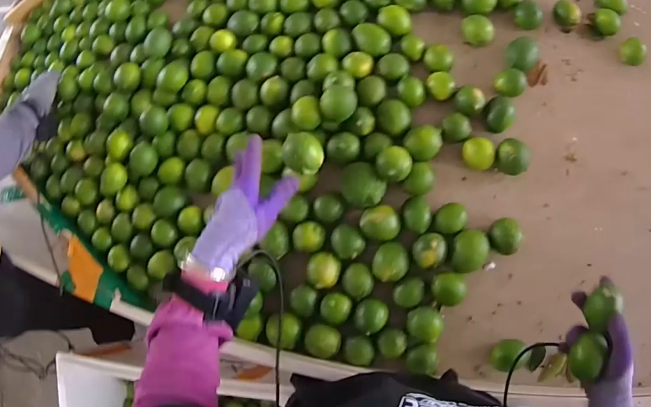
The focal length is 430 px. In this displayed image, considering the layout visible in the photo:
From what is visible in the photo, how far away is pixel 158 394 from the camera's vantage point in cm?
36.7

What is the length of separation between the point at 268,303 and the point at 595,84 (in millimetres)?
657

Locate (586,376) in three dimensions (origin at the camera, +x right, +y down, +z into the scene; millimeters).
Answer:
(312, 215, 415)

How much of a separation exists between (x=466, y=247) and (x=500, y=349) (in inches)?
6.42

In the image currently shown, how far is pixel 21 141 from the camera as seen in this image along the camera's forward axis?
0.64m

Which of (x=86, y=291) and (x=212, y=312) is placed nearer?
(x=212, y=312)

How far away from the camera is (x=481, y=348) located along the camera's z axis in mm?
594

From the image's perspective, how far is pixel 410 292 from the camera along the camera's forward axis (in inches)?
23.59

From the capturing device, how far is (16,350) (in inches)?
58.76

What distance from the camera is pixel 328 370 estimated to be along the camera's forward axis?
1.808ft

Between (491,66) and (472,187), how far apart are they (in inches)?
8.37

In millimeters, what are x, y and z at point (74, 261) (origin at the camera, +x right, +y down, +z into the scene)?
(-457, 117, 688)

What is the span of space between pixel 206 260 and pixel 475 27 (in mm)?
551

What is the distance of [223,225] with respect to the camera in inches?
17.02

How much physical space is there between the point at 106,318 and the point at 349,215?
1053mm

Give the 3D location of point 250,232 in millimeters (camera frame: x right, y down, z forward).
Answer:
(-77, 30, 438)

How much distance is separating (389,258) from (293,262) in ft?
0.53

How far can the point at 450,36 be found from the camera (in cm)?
70.3

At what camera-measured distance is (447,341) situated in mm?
615
